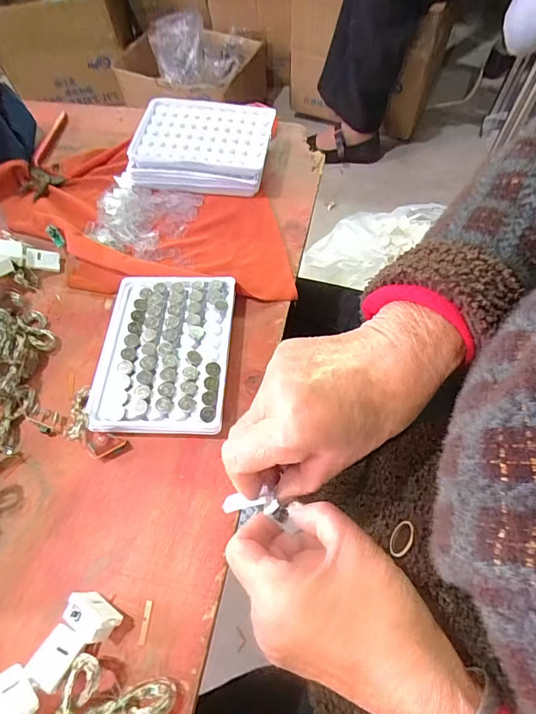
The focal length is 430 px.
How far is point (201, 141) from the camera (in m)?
0.417
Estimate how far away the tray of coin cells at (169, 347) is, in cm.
32.4
